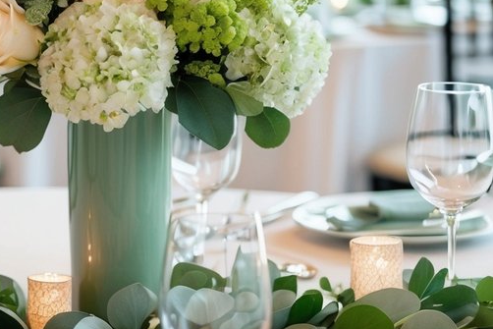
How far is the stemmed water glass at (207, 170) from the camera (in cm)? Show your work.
Endpoints: (240, 117), (198, 211)
True size ≈ 11.0 cm
Size in pixels = √((240 − 198)² + (211 − 117)²) = 103 px
Focal length ≈ 1480 px
Depth = focal length × true size ÷ size in pixels = 1480 × 11.0 ÷ 103 = 158.1 cm
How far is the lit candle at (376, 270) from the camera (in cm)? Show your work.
Endpoints: (361, 235), (361, 297)
True size ≈ 6.3 cm
Size in pixels = 297 − 235 = 62 px
Depth = focal length × true size ÷ size in pixels = 1480 × 6.3 ÷ 62 = 150.4 cm
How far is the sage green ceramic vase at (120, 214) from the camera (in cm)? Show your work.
Endpoints: (100, 126), (100, 317)
True size ≈ 18.6 cm
Size in pixels = 317 − 126 = 191 px
Depth = focal length × true size ÷ size in pixels = 1480 × 18.6 ÷ 191 = 144.1 cm
